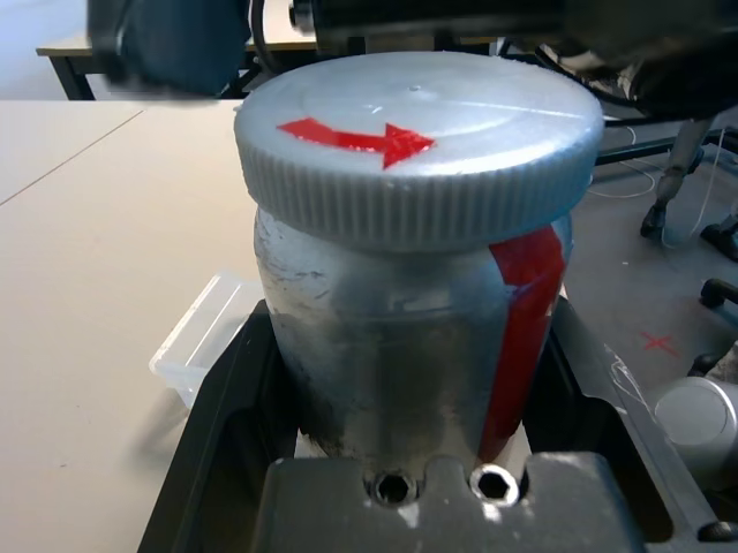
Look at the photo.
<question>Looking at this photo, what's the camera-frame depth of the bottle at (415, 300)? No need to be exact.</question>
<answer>7 cm</answer>
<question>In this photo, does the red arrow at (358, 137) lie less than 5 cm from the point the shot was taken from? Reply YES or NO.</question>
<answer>NO</answer>
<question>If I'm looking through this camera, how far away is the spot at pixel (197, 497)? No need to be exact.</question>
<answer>7 cm</answer>
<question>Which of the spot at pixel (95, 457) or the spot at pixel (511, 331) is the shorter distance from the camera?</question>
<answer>the spot at pixel (511, 331)</answer>
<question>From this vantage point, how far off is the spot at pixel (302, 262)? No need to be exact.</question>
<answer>8 cm</answer>
